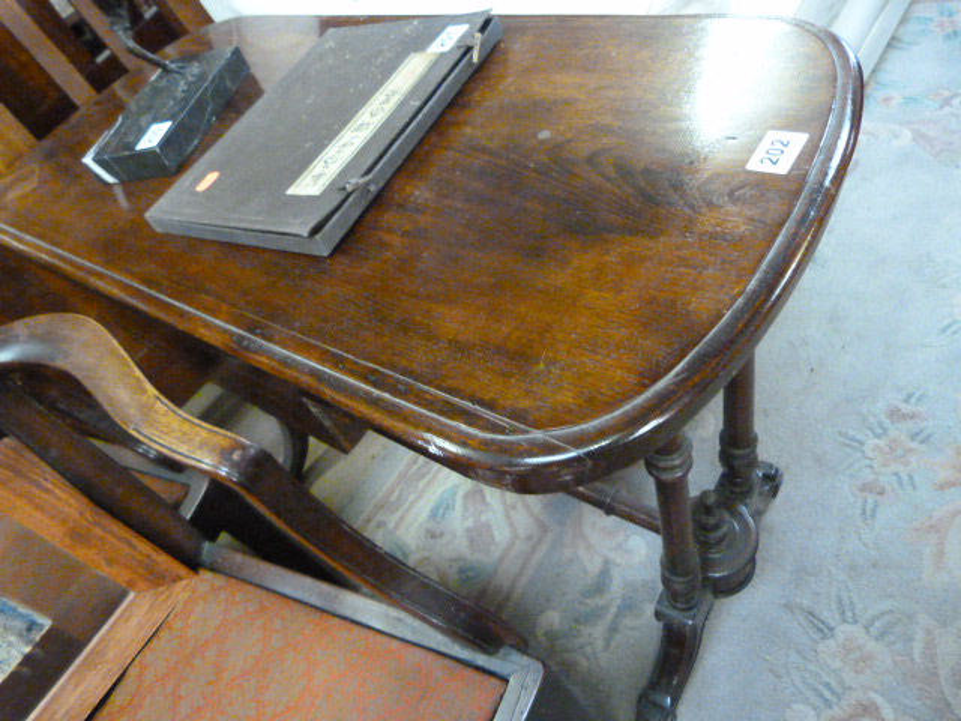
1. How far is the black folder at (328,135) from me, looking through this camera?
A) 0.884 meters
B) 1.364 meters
A
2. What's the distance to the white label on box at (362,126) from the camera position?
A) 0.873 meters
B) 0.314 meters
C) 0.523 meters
A
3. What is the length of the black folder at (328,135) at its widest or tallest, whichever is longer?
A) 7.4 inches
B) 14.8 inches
B
